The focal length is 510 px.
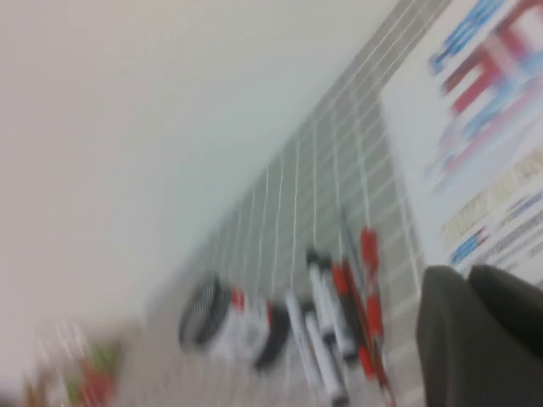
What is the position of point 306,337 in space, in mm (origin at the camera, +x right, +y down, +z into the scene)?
(35, 107, 427)

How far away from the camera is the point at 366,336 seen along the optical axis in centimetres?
37.3

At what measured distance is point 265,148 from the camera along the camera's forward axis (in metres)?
0.767

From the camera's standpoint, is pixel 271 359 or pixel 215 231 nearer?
pixel 271 359

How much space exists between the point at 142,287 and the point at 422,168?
0.740m

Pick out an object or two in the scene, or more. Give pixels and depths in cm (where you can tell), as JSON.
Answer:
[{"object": "pen", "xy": [371, 280], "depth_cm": 40.6}, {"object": "holder", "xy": [233, 326]}]

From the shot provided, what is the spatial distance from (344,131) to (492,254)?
0.345 metres

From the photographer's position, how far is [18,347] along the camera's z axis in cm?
112.5

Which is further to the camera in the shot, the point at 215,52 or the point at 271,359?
the point at 215,52

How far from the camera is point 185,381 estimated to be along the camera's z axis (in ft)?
2.075

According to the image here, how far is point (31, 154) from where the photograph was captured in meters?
0.792

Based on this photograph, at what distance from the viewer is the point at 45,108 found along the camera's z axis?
739 millimetres

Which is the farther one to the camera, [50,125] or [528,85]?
[50,125]

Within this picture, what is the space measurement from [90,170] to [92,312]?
36.3 centimetres

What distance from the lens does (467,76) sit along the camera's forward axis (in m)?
0.351

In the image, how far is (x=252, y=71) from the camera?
68.9cm

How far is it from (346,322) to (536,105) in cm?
19.8

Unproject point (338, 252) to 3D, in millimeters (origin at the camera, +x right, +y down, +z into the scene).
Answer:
(68, 40, 473)
